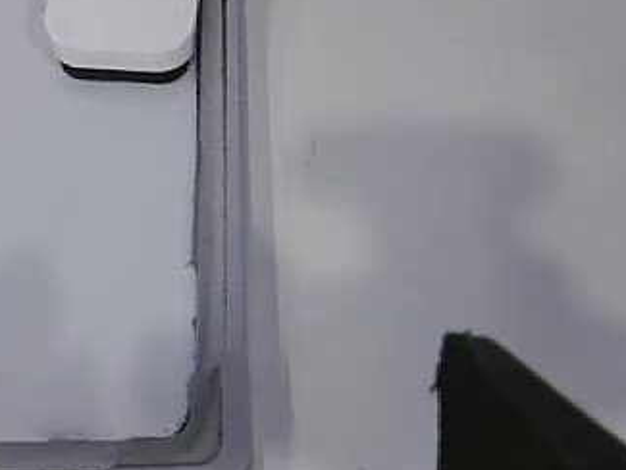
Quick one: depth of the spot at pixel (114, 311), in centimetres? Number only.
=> 32.2
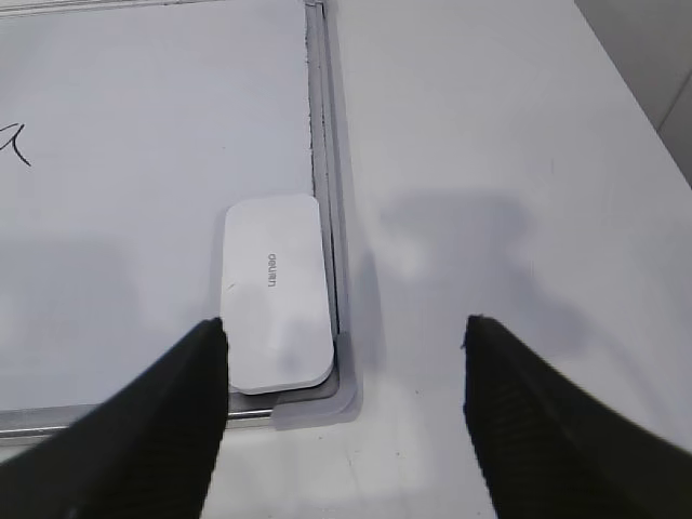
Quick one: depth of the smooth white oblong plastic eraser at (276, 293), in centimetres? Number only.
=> 30.4
